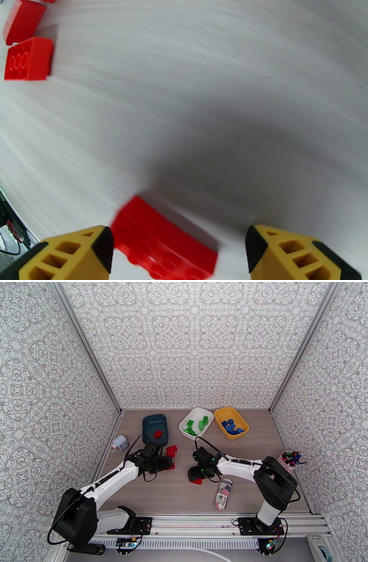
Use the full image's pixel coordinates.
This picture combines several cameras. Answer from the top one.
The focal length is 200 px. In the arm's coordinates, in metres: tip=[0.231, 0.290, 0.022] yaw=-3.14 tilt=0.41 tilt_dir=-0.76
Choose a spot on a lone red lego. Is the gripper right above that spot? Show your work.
Lone red lego: at (160, 244)
Spot straight below the gripper: (193, 226)
Gap right in the picture: about -0.013 m
Gap up in the picture: about -0.003 m
Picture right, in the arm's axes = (cos(yaw), sin(yaw)) = (cos(-3.14), sin(-3.14)) = (-1.000, -0.002)
Picture up, in the arm's axes = (-sin(yaw), cos(yaw)) = (0.002, -1.000)
Move = gap right * picture right + gap up * picture up = -0.013 * (-1.000, -0.002) + (-0.003) * (0.002, -1.000) = (0.013, 0.003) m
Goal = tip + move = (0.231, 0.290) + (0.013, 0.003) = (0.244, 0.293) m
Distance to move = sqrt(0.013^2 + 0.003^2) = 0.013 m
Lined up (within 0.02 m)? 0.013 < 0.02, so yes
